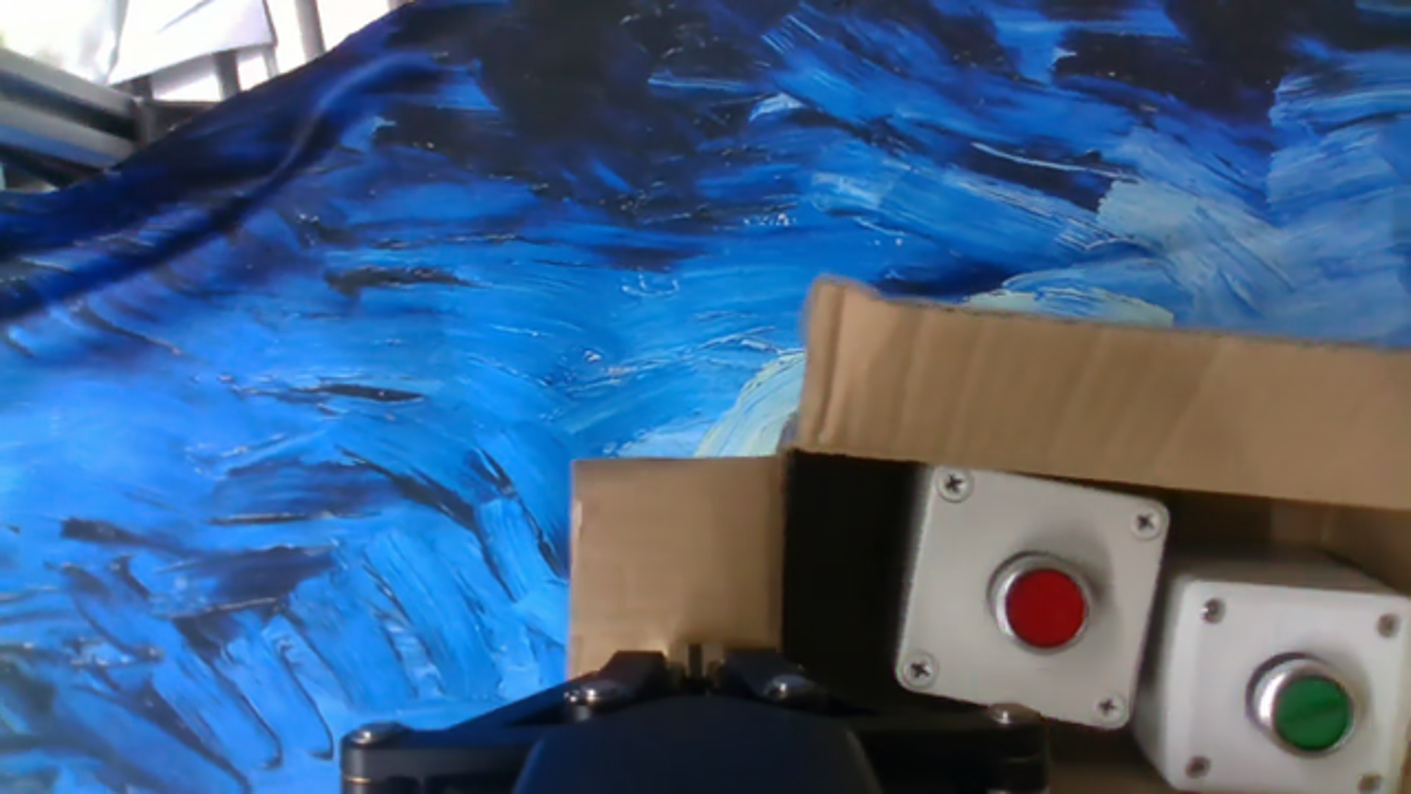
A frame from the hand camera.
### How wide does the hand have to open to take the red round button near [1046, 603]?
2.4 cm

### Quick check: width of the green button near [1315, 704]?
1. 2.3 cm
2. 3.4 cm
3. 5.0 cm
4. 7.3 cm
1.

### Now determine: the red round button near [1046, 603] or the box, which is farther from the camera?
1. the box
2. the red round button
2.

